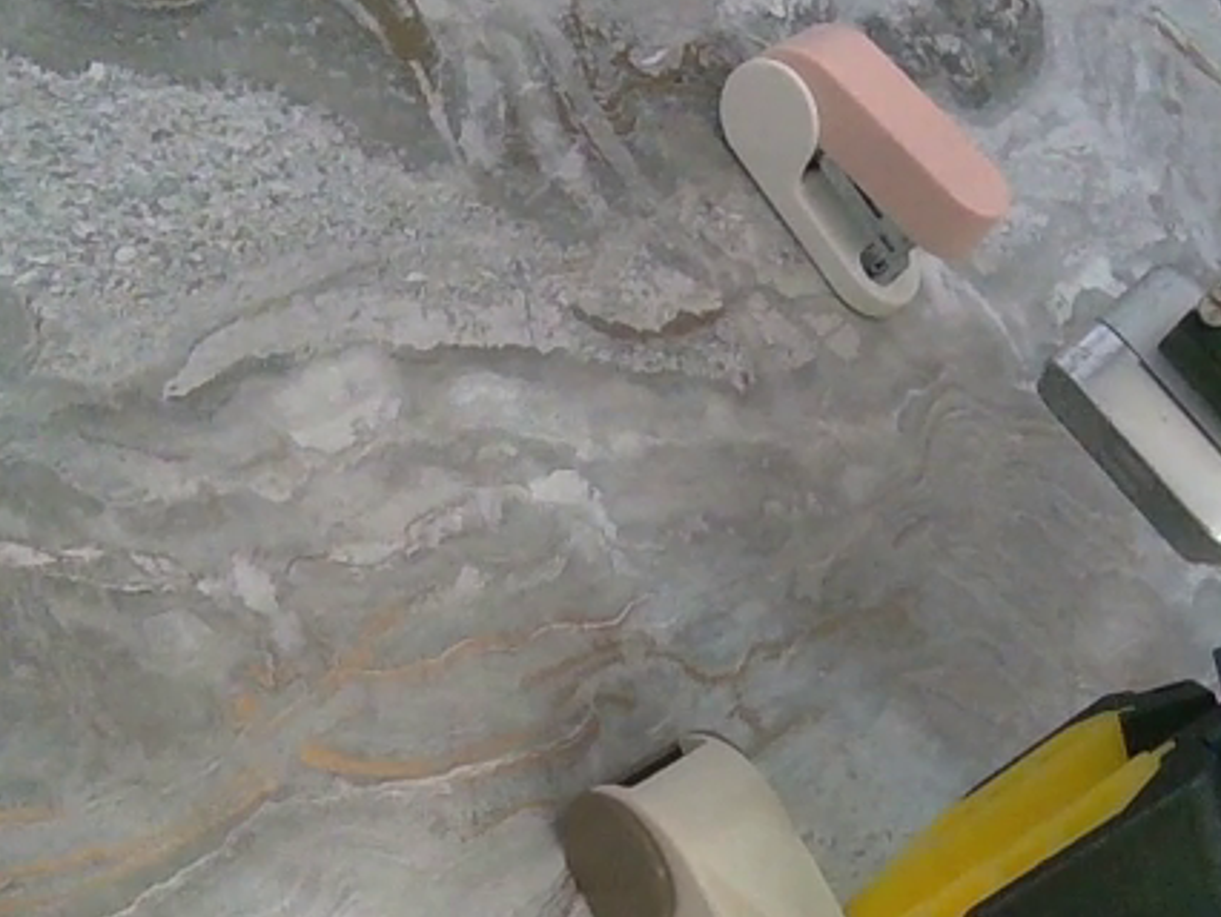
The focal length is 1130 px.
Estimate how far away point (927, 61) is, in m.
0.327
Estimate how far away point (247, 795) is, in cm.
16.7
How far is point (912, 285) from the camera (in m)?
0.280
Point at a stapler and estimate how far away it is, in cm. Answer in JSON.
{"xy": [875, 176], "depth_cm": 25.2}
